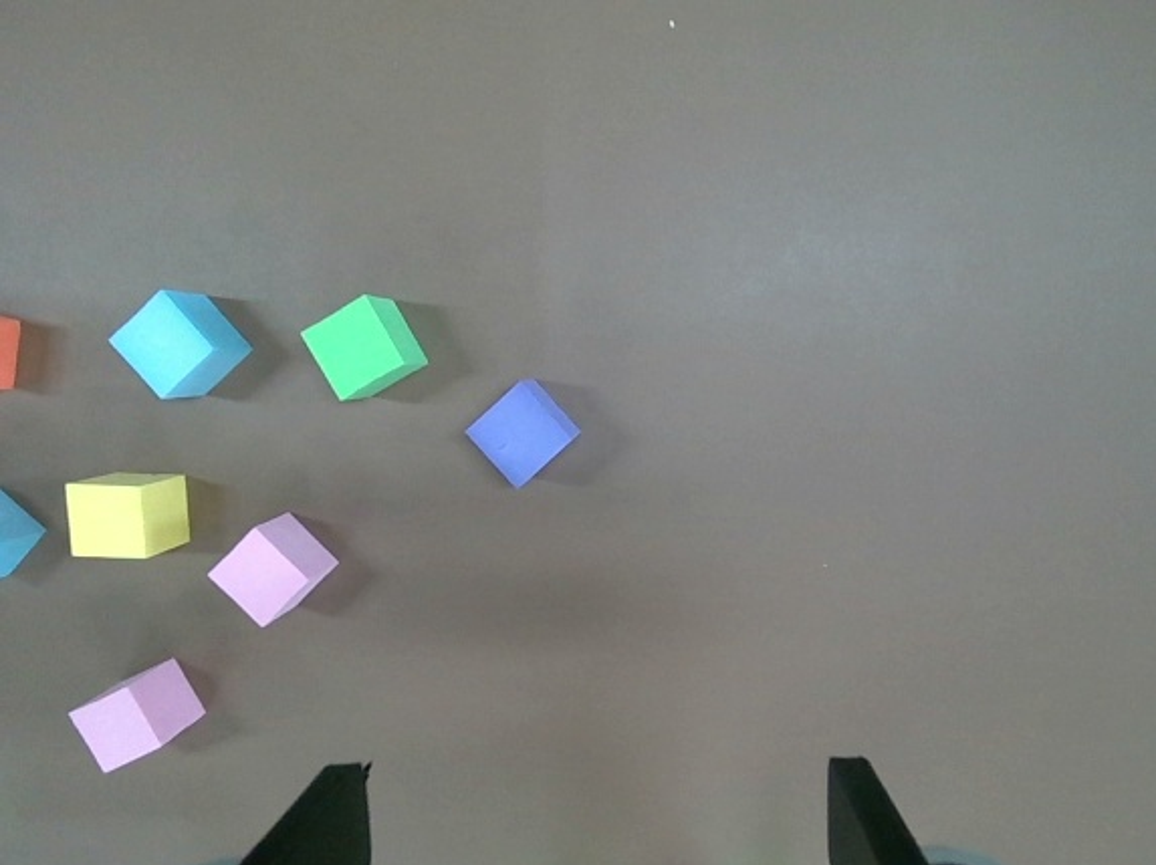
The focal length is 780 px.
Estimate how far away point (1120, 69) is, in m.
0.590
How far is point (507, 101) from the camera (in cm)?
61.5
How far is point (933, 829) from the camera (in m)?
0.709
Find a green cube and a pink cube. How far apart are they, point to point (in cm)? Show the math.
Green cube: at (366, 347), depth ≈ 59.4 cm
Pink cube: at (279, 563), depth ≈ 63.1 cm
Offset across the image ≈ 18.9 cm
Depth offset = 63.1 − 59.4 = 3.7 cm
Total distance = √(offset across the image² + depth offset²) = √(18.9² + 3.7²) = 19.3 cm
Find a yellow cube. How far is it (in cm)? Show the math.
Location: (124, 515)
Edges: (127, 474), (127, 557)
Apparent size = 557 − 474 = 83 px
Actual size ≈ 6.7 cm
Depth = focal length × actual size / apparent size = 780 × 6.7 / 83 = 63.0 cm
